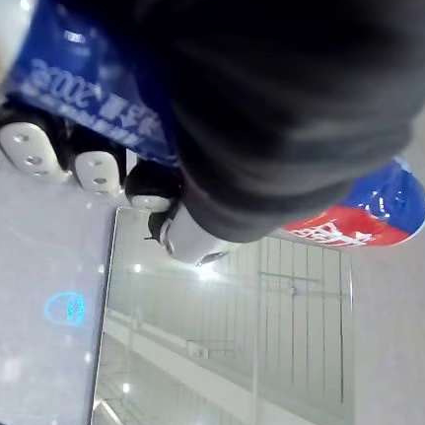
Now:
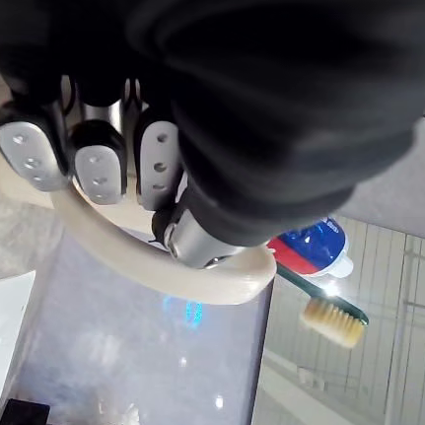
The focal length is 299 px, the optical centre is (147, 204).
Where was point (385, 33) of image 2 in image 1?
on the gripper
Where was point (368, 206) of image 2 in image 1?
hidden
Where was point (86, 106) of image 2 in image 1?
moved
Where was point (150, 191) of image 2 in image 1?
moved
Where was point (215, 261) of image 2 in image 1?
on the gripper
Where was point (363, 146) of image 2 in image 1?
on the gripper
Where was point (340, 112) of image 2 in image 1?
on the gripper
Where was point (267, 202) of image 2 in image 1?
on the gripper
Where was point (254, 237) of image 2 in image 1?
on the gripper
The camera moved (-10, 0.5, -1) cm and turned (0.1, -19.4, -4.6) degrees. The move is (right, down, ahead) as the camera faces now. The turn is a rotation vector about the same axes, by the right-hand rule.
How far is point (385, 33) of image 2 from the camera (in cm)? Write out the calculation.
Same point in image 1: it moves with the camera, so can't triangulate
Depth: about 4.5 cm
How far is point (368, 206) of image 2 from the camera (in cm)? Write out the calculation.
Same point in image 1: hidden, so can't triangulate
Depth: about 49.4 cm
